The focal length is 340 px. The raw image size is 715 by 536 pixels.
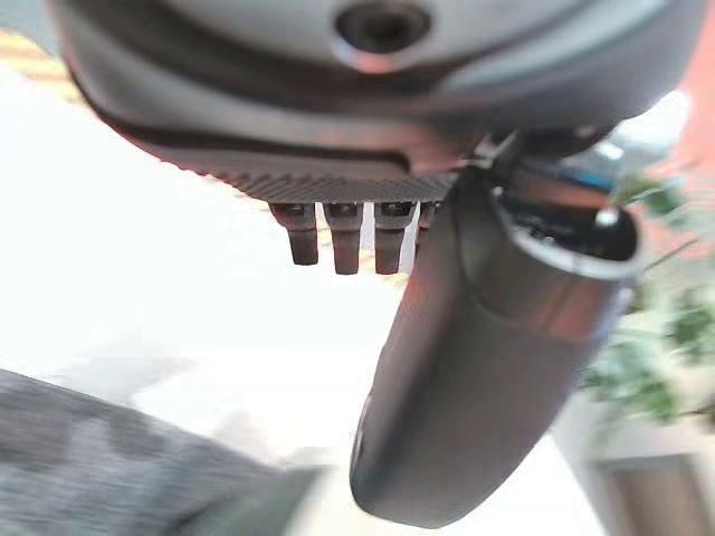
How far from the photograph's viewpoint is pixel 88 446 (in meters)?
0.352

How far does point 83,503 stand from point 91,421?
7.8 cm

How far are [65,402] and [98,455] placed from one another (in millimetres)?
66

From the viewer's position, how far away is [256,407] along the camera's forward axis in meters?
0.507

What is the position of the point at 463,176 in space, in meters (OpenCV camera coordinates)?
(0.016, -0.019, 0.061)

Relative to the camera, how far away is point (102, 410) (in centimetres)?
37.4

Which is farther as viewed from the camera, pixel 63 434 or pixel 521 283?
pixel 63 434

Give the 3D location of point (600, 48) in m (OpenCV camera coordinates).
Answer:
(0.026, -0.027, 0.039)

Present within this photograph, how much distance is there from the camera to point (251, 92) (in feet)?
0.145

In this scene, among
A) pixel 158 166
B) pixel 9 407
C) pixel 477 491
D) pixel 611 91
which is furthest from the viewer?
pixel 158 166

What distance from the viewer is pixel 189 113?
48mm

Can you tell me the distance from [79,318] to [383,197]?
46.1 centimetres

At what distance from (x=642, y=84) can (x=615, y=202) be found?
0.059 feet

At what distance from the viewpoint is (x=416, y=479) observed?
0.077 m

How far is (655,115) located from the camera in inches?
3.76

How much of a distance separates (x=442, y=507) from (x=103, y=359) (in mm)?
454

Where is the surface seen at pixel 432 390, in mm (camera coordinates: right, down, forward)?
(11, 20, 63)

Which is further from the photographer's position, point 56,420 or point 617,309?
point 56,420

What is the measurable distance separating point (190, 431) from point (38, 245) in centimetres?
27.9

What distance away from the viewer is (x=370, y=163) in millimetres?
59

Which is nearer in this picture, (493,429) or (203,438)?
(493,429)

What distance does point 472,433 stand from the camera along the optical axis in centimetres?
6.5

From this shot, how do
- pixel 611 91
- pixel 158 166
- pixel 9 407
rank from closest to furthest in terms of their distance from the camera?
1. pixel 611 91
2. pixel 9 407
3. pixel 158 166
